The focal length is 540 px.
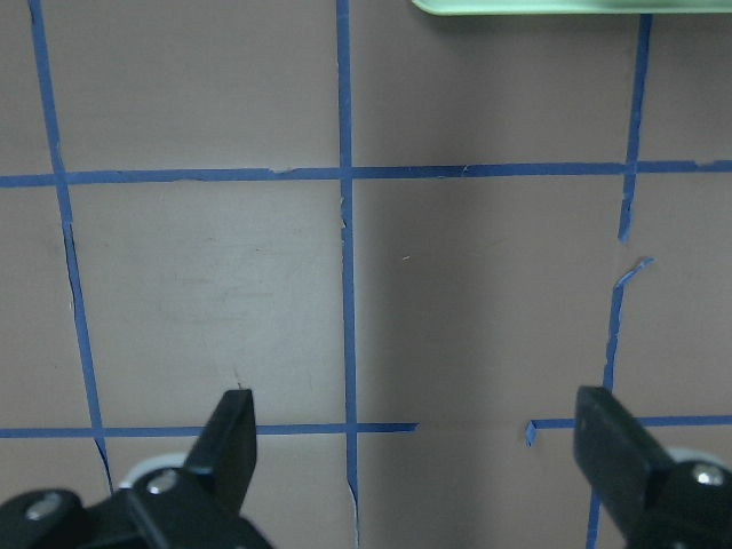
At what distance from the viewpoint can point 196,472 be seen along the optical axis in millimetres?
107

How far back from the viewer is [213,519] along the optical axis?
82 millimetres

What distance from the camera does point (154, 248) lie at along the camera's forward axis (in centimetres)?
45.8

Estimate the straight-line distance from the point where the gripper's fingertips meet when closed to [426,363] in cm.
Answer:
33.2

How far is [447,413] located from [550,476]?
0.12 meters

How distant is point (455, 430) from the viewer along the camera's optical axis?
504mm

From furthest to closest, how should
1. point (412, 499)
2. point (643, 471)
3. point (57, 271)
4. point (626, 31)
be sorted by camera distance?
1. point (412, 499)
2. point (57, 271)
3. point (626, 31)
4. point (643, 471)

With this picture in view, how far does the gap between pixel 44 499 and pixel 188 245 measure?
384 mm

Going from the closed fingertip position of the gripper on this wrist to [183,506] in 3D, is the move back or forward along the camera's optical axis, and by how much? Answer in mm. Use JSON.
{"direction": "back", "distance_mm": 68}

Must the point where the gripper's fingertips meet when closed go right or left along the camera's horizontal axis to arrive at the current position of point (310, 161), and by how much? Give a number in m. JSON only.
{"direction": "left", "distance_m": 0.065}

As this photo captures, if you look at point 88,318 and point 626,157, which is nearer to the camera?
point 626,157

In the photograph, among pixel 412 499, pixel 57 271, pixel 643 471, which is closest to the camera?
pixel 643 471

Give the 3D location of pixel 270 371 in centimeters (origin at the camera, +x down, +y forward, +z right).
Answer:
(9.0, 48.7, -9.6)

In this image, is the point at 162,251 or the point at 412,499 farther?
the point at 412,499

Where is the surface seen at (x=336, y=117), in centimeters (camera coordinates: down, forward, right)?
(-12.6, 43.3, -3.1)

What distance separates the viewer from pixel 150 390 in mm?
490

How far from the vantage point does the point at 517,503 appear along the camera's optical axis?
525mm

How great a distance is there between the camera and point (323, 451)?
507 mm

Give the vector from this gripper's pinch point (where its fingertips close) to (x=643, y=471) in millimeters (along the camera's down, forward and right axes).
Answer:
(1, -52, 42)

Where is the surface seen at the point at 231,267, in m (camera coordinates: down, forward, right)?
(-0.005, 0.462, -0.124)

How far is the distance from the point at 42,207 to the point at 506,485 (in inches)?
19.23

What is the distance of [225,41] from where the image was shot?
41.8cm

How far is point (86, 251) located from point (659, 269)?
497 mm

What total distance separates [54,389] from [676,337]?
56.9 centimetres

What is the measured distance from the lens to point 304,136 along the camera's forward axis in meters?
0.44

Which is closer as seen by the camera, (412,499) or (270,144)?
(270,144)

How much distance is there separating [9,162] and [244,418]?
426mm
